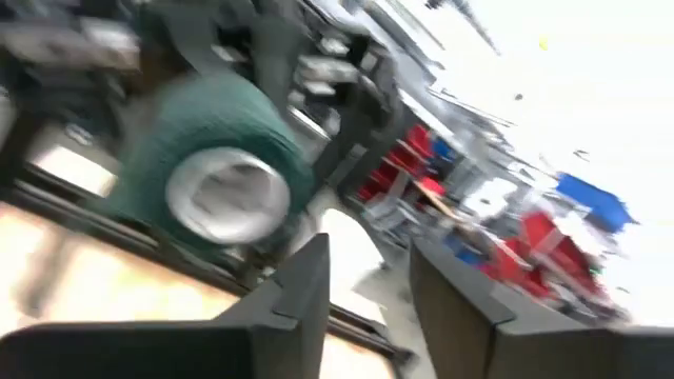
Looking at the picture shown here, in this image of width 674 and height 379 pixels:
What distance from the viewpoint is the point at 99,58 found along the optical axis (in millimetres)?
153

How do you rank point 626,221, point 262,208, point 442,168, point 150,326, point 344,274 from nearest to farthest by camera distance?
point 150,326
point 262,208
point 344,274
point 626,221
point 442,168

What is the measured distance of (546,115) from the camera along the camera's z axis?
426.5 centimetres

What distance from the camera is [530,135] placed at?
4452 mm

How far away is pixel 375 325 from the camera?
0.771 m

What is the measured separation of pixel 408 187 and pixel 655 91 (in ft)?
8.094

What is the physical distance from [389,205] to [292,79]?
3.752 meters

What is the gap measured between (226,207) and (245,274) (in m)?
0.509

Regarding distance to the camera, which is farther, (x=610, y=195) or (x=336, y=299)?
(x=610, y=195)

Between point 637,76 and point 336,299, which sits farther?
point 637,76

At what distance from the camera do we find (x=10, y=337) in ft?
0.111

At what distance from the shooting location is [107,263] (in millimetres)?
462

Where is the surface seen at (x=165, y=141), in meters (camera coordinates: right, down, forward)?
(-0.046, -0.013, 0.090)

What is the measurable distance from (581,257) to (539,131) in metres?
2.139

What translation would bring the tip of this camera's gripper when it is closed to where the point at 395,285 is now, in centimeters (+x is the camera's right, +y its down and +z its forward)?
(57.0, 93.8, 335.1)

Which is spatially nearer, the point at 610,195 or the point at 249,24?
the point at 249,24

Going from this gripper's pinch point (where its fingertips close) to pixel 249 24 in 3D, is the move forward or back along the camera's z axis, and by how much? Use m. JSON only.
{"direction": "forward", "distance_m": 0.065}

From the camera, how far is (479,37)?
4.100 metres

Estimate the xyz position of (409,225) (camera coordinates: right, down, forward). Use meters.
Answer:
(0.823, 0.394, 3.962)

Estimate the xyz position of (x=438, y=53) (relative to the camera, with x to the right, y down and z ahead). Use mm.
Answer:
(1379, -1913, 4659)

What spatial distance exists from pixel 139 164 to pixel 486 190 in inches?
138.17

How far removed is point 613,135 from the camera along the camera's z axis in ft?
12.412

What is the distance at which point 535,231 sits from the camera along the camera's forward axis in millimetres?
2781

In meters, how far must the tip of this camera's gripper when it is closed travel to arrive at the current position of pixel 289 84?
0.093

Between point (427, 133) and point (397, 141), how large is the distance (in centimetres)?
42.1

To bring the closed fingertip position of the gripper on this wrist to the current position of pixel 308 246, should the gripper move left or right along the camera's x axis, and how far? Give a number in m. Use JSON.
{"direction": "left", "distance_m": 0.019}

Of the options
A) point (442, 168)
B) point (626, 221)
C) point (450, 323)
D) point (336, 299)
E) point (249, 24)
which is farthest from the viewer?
point (442, 168)
